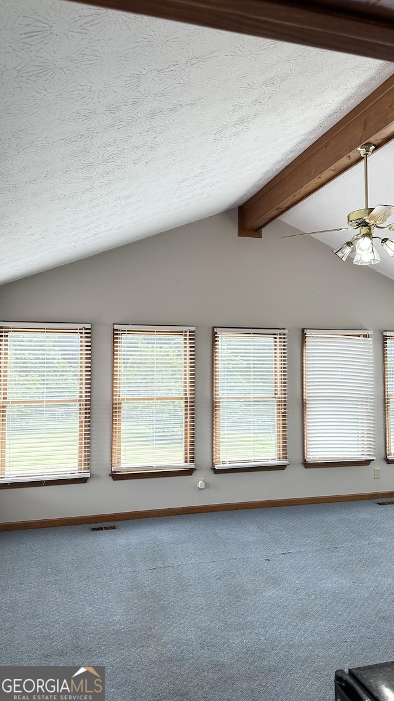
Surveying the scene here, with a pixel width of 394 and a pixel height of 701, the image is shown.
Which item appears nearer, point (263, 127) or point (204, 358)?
point (263, 127)

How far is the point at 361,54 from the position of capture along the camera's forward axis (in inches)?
50.6

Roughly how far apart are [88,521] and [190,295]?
2.69 meters

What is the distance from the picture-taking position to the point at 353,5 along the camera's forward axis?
1111 millimetres

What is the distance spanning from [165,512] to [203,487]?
1.63 feet

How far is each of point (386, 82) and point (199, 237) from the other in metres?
2.85

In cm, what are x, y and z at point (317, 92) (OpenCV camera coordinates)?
(71, -152, 281)

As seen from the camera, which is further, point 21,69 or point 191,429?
point 191,429

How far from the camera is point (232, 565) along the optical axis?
13.2 ft

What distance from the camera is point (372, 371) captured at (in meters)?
6.09

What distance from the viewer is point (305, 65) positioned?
2.38 meters

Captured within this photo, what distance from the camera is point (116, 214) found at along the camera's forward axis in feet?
12.0

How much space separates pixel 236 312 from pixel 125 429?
6.10 feet

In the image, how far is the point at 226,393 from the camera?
556cm

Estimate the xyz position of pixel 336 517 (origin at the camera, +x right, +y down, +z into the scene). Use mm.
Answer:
(1543, 1843, 5297)

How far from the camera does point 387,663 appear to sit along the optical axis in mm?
1812

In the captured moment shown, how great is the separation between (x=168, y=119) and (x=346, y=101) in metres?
1.60

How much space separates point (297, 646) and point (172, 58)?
3.12 meters

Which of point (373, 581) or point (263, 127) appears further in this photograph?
point (373, 581)

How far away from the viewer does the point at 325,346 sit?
5922mm

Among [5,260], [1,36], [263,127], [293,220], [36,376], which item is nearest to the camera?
[1,36]

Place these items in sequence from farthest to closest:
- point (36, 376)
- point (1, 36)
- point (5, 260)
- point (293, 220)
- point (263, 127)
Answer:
point (293, 220) > point (36, 376) > point (5, 260) > point (263, 127) > point (1, 36)

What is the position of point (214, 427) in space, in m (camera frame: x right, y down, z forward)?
(0.20, 0.89, 5.51)
